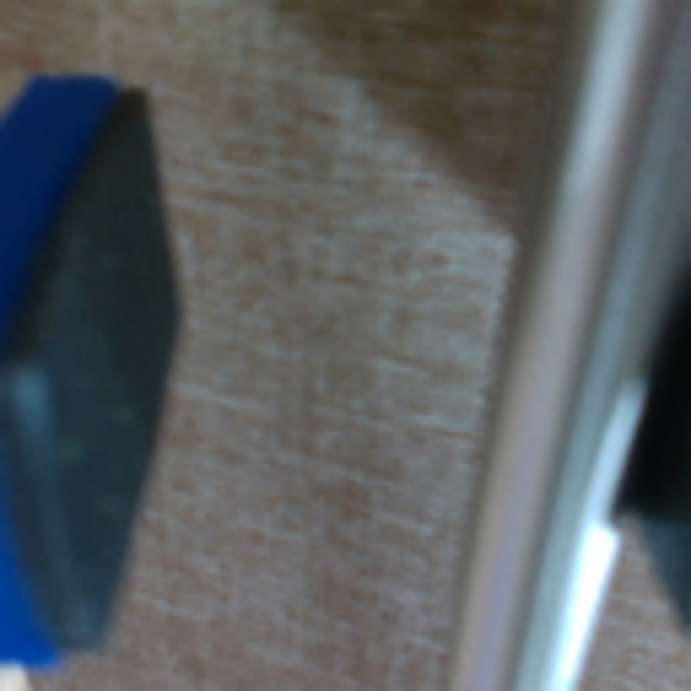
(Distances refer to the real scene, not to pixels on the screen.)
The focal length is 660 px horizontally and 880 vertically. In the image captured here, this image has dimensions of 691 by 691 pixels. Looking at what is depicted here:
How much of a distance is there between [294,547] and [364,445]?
0.074 feet

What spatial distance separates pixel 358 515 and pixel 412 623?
1.9 cm

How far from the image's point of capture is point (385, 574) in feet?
0.38

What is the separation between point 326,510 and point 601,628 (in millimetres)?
47

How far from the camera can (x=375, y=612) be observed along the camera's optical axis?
119 millimetres

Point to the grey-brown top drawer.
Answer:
(326,326)

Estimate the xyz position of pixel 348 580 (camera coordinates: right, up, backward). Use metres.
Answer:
(0.000, -0.031, -0.118)

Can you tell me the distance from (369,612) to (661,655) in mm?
48

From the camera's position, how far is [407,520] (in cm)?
10.9

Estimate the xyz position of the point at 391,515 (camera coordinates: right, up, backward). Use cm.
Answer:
(0.7, -2.1, -11.0)

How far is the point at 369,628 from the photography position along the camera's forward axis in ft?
0.40

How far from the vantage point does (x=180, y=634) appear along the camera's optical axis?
133 millimetres

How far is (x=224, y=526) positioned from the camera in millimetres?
119

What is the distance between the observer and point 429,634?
0.12 m

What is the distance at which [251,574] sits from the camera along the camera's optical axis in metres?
0.12
